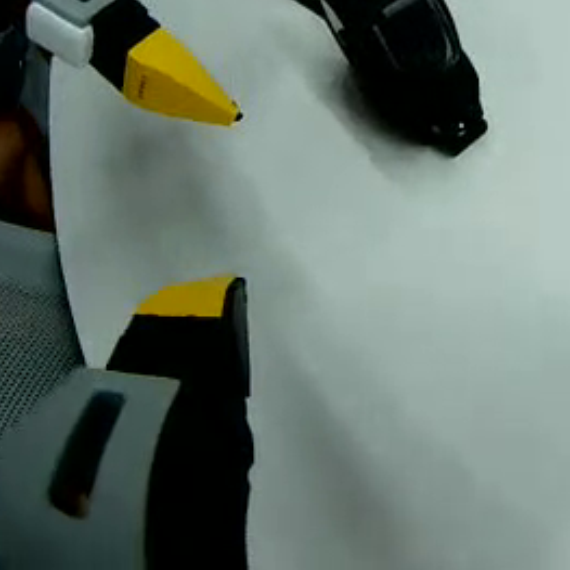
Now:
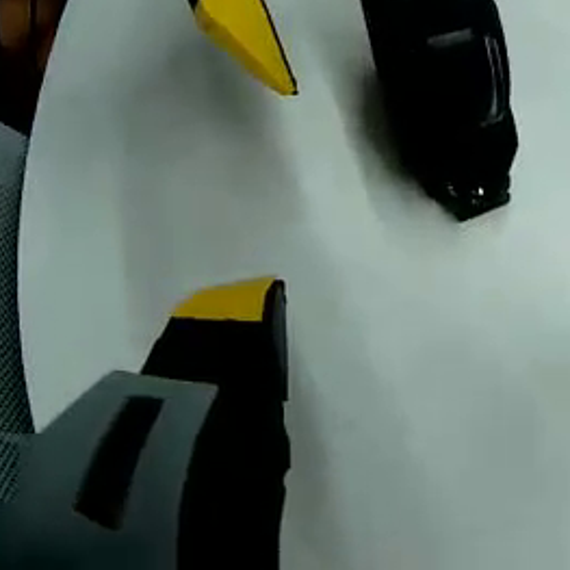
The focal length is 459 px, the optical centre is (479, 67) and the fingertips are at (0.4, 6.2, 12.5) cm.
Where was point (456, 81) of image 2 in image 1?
[412, 39]
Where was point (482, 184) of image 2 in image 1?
[461, 119]
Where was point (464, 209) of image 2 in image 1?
[453, 144]
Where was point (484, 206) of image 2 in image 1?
[469, 138]
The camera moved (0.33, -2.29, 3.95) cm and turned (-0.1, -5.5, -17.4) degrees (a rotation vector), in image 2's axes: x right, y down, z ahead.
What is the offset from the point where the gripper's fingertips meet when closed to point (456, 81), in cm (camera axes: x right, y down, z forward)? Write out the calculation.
Match in image 1: (412, 39)
Lens distortion: small
With the camera's turn undone = (412, 39) rotated by (0.1, 5.5, 17.4) degrees = (467, 26)
Parallax in y = 26 − 81 = -55 px
Pixels from centre = 26 − 67 = -41 px
Depth = (focal length × move down − pixels from centre × move ahead) ÷ parallax = (459 × (-2.29) − (-41) × 3.95) ÷ (-55) = (-1051.11 − (-161.95)) ÷ (-55) = -889.16 ÷ (-55) = 16.2 cm
Right of the camera = (x − centre x) × depth ÷ focal length = (456 − 479) × 16.2 ÷ 459 = -0.8 cm
Down from the camera = (y − centre y) × depth ÷ focal length = (81 − 67) × 16.2 ÷ 459 = 0.5 cm
From the fingertips = (right, down, depth) − fingertips = (-0.8, 0.5, 16.2) − (0.4, 6.2, 12.5) = (-1.2, -5.7, 3.7) cm
Would the fingertips close on that exact spot? no
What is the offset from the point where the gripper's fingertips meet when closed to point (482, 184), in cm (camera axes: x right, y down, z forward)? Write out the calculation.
Match in image 1: (461, 119)
Lens distortion: small
With the camera's turn undone = (461, 119) rotated by (0.1, 5.5, 17.4) degrees = (490, 117)
Parallax in y = 117 − 184 = -67 px
Pixels from centre = 117 − 67 = 50 px
Depth = (focal length × move down − pixels from centre × move ahead) ÷ parallax = (459 × (-2.29) − 50 × 3.95) ÷ (-67) = (-1051.11 − 197.5) ÷ (-67) = -1248.61 ÷ (-67) = 18.6 cm
Right of the camera = (x − centre x) × depth ÷ focal length = (482 − 479) × 18.6 ÷ 459 = 0.1 cm
Down from the camera = (y − centre y) × depth ÷ focal length = (184 − 67) × 18.6 ÷ 459 = 4.7 cm
From the fingertips = (right, down, depth) − fingertips = (0.1, 4.7, 18.6) − (0.4, 6.2, 12.5) = (-0.3, -1.5, 6.1) cm
Would the fingertips close on that exact spot? no
